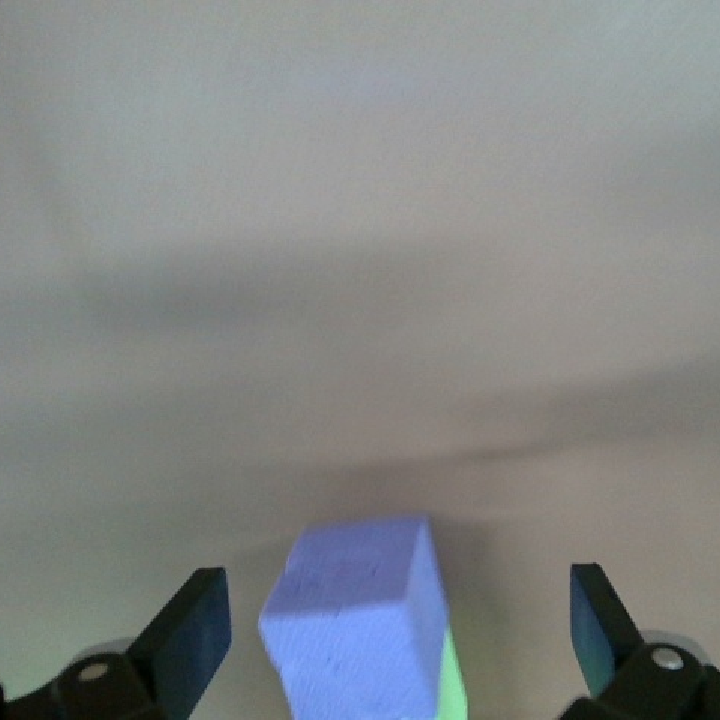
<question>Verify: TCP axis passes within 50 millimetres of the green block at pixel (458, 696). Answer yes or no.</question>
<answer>no</answer>
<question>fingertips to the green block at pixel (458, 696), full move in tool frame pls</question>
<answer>21 millimetres right; 121 millimetres down; 111 millimetres forward</answer>
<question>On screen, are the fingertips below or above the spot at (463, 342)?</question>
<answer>below</answer>
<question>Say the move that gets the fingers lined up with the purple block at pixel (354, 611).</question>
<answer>17 millimetres left; 24 millimetres down</answer>
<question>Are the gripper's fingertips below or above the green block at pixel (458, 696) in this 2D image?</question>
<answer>above</answer>
